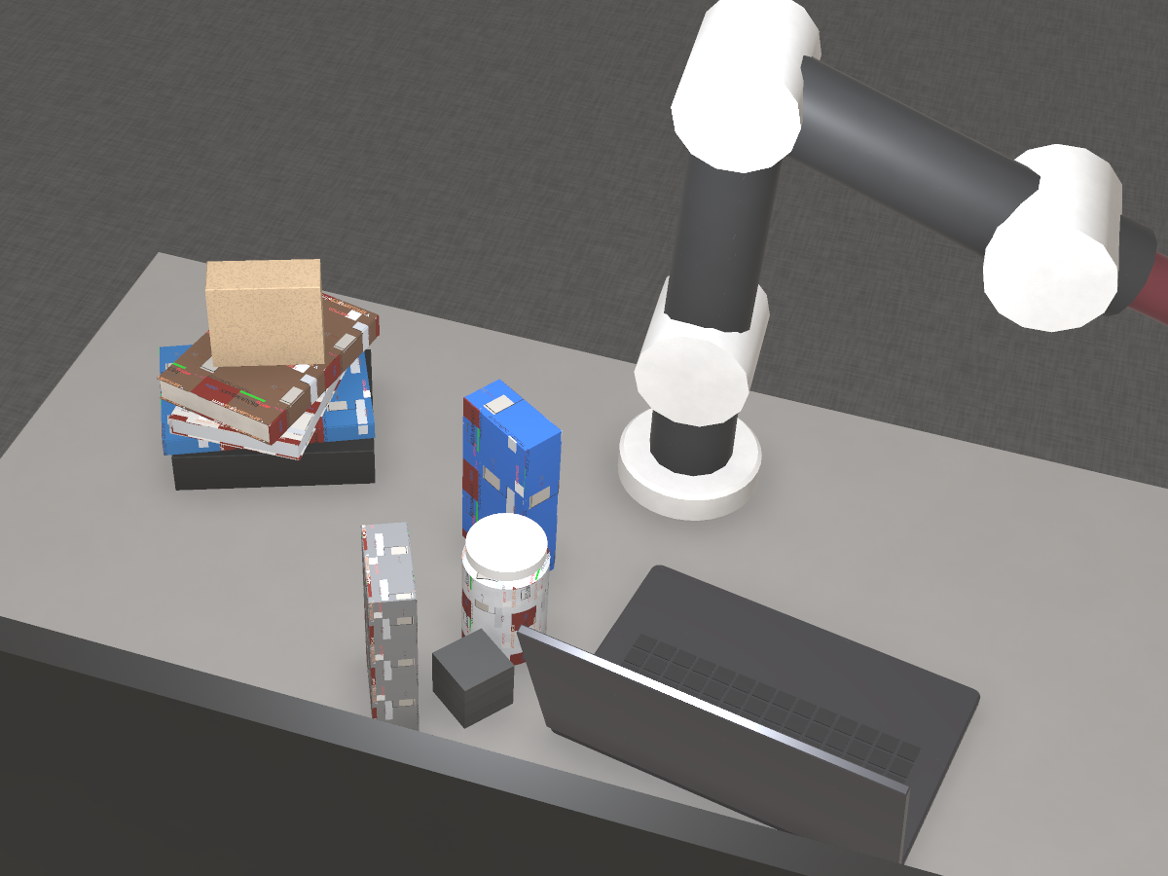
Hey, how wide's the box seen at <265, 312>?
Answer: about 0.10 m
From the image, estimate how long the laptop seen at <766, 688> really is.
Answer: about 0.32 m
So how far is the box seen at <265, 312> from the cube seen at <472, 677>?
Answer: about 0.40 m
